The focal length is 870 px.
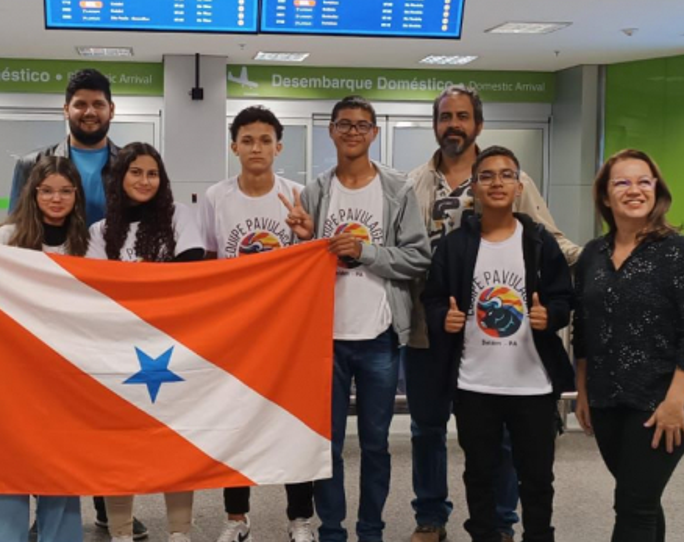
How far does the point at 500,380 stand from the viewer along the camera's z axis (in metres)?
3.01

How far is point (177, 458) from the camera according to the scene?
9.98 ft

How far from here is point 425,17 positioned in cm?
514

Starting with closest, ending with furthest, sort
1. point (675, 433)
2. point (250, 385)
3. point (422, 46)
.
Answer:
point (675, 433) → point (250, 385) → point (422, 46)

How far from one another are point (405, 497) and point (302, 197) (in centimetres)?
168

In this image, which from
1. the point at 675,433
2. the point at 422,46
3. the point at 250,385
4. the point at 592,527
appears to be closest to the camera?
the point at 675,433

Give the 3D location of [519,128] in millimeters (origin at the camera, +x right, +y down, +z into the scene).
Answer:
(2381, -1929, 12181)

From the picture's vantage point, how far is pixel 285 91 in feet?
36.9

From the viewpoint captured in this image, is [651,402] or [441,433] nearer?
[651,402]

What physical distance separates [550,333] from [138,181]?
4.96 ft

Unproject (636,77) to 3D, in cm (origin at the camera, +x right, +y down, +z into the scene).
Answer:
(374, -248, 1167)

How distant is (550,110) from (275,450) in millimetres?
10003

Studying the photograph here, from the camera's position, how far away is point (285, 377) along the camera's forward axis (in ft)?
10.3

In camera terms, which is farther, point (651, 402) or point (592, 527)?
point (592, 527)

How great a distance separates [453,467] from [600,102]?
8.19 m

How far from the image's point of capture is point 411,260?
3176 mm

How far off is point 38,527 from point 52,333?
803mm

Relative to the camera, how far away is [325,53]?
10.5 m

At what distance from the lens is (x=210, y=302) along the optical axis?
308 cm

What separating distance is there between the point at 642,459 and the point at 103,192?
7.10 feet

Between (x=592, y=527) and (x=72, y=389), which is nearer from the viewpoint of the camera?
(x=72, y=389)

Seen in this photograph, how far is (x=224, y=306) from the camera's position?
309 cm

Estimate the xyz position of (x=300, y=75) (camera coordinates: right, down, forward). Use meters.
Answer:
(-0.55, -2.53, 11.31)
